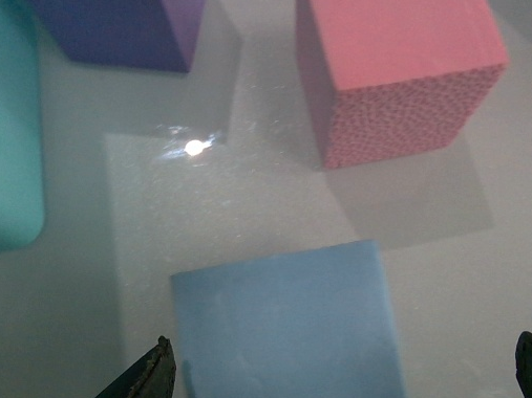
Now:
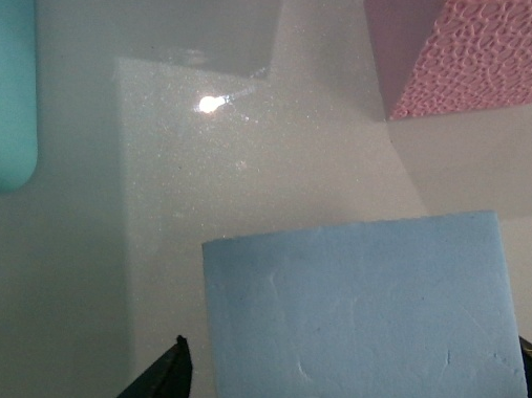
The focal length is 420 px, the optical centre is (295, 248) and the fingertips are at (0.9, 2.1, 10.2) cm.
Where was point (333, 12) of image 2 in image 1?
[277, 87]
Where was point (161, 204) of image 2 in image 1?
[143, 249]
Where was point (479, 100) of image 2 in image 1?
[391, 150]
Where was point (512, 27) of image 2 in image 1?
[393, 104]
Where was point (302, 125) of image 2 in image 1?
[255, 178]
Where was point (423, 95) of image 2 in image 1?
[345, 151]
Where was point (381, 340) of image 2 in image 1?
[297, 335]
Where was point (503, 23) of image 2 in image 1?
[385, 103]
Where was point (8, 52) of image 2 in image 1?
[21, 140]
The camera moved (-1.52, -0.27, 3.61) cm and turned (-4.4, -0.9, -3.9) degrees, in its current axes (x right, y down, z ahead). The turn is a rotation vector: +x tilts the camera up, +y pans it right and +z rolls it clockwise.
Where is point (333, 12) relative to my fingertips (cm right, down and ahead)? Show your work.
Same point in image 1: (277, 87)
Lens distortion: small
With the camera's turn undone = (277, 87) rotated by (4.4, 0.9, 3.9) degrees = (296, 48)
Parallax in x = 296 − 333 = -37 px
Pixels from centre = 296 − 295 = 1 px
Depth = (focal length × move right − pixels from centre × move ahead) / parallax = (420 × (-1.52) − 1 × 3.61) / (-37) = (-638.4 − 3.61) / (-37) = -642.01 / (-37) = 17.4 cm
Right of the camera = (x − centre x) × depth / focal length = (333 − 295) × 17.4 / 420 = 1.6 cm
Down from the camera = (y − centre y) × depth / focal length = (12 − 248) × 17.4 / 420 = -9.8 cm
Offset = (right, down, depth) − fingertips = (1.6, -9.8, 17.4) − (0.9, 2.1, 10.2) = (0.7, -11.9, 7.2) cm
Would the fingertips close on that exact spot? no
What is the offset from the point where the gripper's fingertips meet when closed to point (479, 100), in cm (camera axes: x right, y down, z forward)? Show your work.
Same point in image 1: (391, 150)
Lens distortion: small
With the camera's turn undone = (391, 150) rotated by (4.4, 0.9, 3.9) degrees = (408, 122)
Parallax in x = 408 − 479 = -71 px
Pixels from centre = 408 − 295 = 113 px
Depth = (focal length × move right − pixels from centre × move ahead) / parallax = (420 × (-1.52) − 113 × 3.61) / (-71) = (-638.4 − 407.93) / (-71) = -1046.33 / (-71) = 14.7 cm
Right of the camera = (x − centre x) × depth / focal length = (479 − 295) × 14.7 / 420 = 6.4 cm
Down from the camera = (y − centre y) × depth / focal length = (100 − 248) × 14.7 / 420 = -5.2 cm
Offset = (right, down, depth) − fingertips = (6.4, -5.2, 14.7) − (0.9, 2.1, 10.2) = (5.5, -7.3, 4.5) cm
Would the fingertips close on that exact spot? no
